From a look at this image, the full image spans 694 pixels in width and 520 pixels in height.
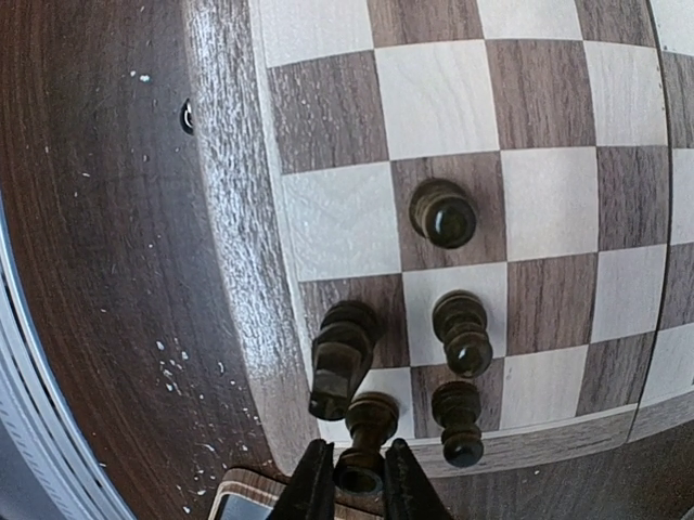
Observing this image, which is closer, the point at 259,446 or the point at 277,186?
the point at 277,186

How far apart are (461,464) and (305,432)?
0.192 ft

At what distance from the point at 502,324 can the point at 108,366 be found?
0.607 ft

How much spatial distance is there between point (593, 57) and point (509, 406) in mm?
111

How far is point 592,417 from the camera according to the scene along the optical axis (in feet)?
0.349

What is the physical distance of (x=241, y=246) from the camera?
0.344 feet

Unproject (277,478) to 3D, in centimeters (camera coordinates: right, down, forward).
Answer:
(-3.9, 11.3, 16.3)

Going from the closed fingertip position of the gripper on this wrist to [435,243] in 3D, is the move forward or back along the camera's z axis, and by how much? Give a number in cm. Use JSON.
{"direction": "back", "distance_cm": 1.8}

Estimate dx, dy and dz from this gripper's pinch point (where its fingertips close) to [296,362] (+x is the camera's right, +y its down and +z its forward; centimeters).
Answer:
(-1.9, -2.1, 2.1)

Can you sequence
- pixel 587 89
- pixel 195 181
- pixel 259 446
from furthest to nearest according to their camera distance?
pixel 259 446 > pixel 195 181 > pixel 587 89

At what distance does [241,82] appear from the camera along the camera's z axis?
92 millimetres

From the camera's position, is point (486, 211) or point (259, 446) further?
point (259, 446)

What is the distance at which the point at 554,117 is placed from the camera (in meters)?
0.084

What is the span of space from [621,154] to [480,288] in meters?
0.059

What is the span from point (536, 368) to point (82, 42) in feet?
0.734

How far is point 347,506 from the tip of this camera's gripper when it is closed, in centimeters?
10.4

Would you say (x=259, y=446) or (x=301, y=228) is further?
(x=259, y=446)

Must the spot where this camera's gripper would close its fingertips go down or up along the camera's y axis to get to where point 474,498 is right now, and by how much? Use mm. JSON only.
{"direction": "down", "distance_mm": 70}

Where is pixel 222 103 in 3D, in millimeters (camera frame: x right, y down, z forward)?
(-37, -44, 94)

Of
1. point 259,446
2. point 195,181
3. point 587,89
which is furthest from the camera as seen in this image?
point 259,446

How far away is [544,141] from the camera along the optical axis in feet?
0.283

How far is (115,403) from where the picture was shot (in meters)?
0.166

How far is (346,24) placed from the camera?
0.278ft

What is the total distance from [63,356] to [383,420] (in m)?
0.188

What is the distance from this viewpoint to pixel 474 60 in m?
0.083

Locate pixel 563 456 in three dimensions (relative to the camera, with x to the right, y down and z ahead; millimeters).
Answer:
(82, 77, 112)

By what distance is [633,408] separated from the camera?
10.4cm
